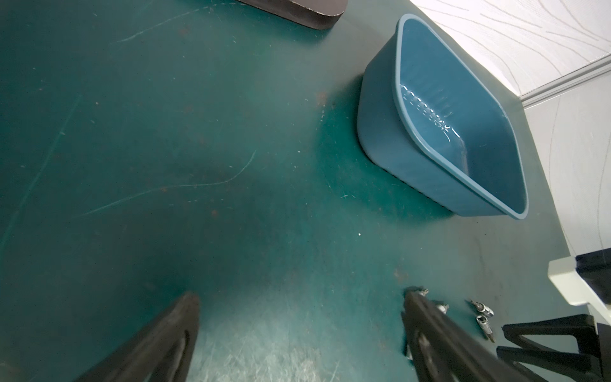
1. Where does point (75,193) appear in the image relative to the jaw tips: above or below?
above
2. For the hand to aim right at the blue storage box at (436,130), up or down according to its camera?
up
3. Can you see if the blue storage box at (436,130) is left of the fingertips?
nope
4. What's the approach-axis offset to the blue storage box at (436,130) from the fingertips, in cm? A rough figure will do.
25 cm
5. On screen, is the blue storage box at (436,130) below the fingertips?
nope
